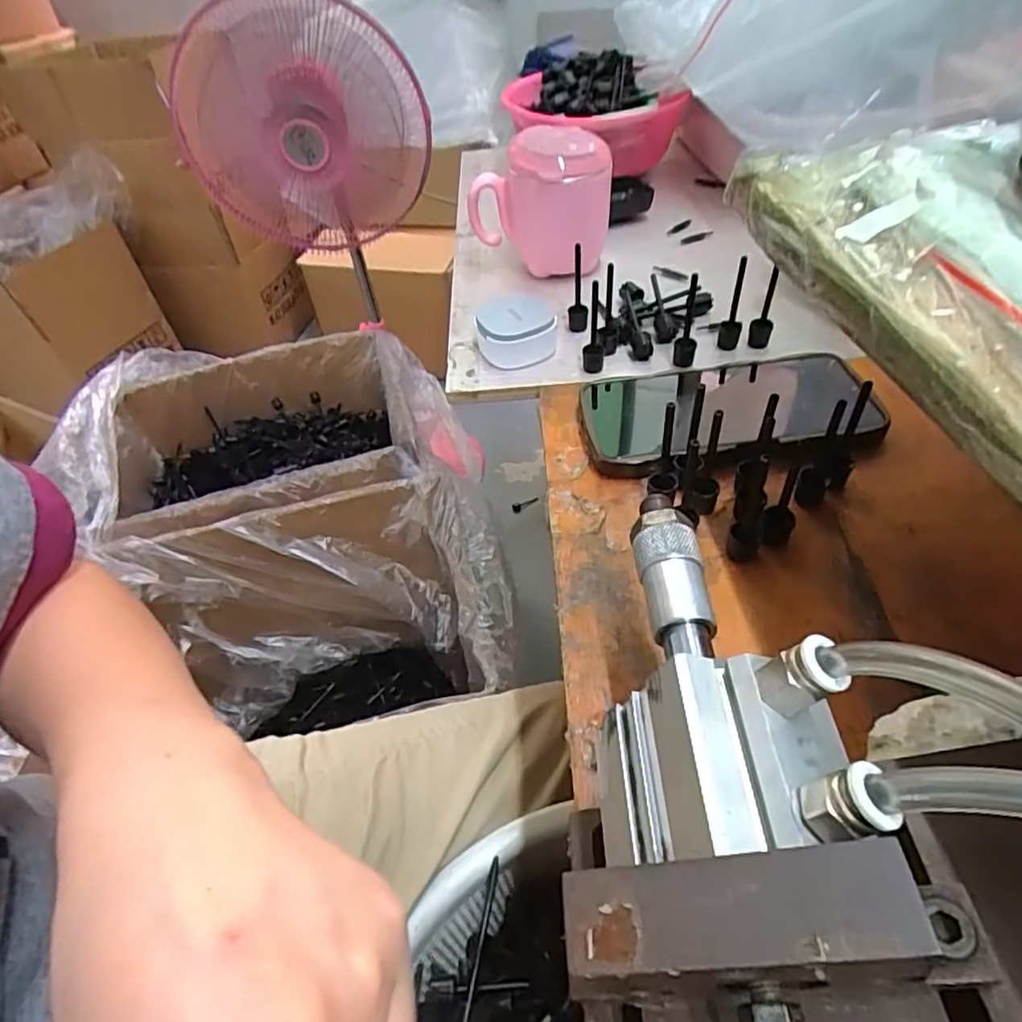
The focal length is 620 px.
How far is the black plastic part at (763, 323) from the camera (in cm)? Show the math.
Edges: (774, 267), (757, 349)
Physical span ≈ 5.7 cm
Span in pixels = √((774 - 757)² + (349 - 267)²) = 84 px
Depth = focal length · physical span / span in pixels = 620 · 5.7 / 84 = 42.1 cm
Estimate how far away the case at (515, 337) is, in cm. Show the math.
Edges: (475, 331), (557, 331)
Physical span ≈ 5.9 cm
Span in pixels = 557 - 475 = 82 px
Depth = focal length · physical span / span in pixels = 620 · 5.9 / 82 = 44.6 cm
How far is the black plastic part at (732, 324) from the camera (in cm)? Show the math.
Edges: (747, 256), (723, 351)
Physical span ≈ 6.6 cm
Span in pixels = √((747 - 723)² + (351 - 256)²) = 98 px
Depth = focal length · physical span / span in pixels = 620 · 6.6 / 98 = 41.8 cm
